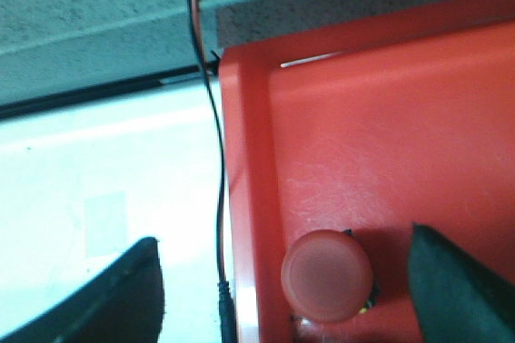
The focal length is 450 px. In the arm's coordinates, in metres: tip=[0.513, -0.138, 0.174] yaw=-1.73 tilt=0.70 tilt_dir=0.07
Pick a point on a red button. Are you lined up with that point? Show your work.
Red button: pixel (325, 274)
Where the gripper would land if lowered vertically: (326, 274)
Gap right in the image ≈ 0.000 m
Gap up in the image ≈ 0.000 m
Image right, in the arm's axes = (cos(yaw), sin(yaw)) = (cos(-1.73), sin(-1.73)) = (-0.159, -0.987)
Image up, in the arm's axes = (-sin(yaw), cos(yaw)) = (0.987, -0.159)
Move = gap right × image right + gap up × image up = 0.000 × (-0.159, -0.987) + 0.000 × (0.987, -0.159) = (0.000, 0.000) m
Goal = tip + move = (0.513, -0.138) + (0.000, 0.000) = (0.513, -0.138) m
Length of the move = √(0.000² + 0.000²) = 0.000 m
Lined up (within 0.02 m)? 0.000 < 0.02, so yes
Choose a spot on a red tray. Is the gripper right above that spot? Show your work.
Red tray: pixel (429, 127)
Where the gripper would land if lowered vertically: (326, 274)
Gap right in the image ≈ 0.057 m
Gap up in the image ≈ 0.084 m
Image right, in the arm's axes = (cos(yaw), sin(yaw)) = (cos(-1.73), sin(-1.73)) = (-0.159, -0.987)
Image up, in the arm's axes = (-sin(yaw), cos(yaw)) = (0.987, -0.159)
Move = gap right × image right + gap up × image up = 0.057 × (-0.159, -0.987) + 0.084 × (0.987, -0.159) = (0.074, -0.070) m
Goal = tip + move = (0.513, -0.138) + (0.074, -0.070) = (0.587, -0.208) m
Length of the move = √(0.074² + (-0.070)²) = 0.102 m
Lined up (within 0.02 m)? 0.102 ≥ 0.02, so no
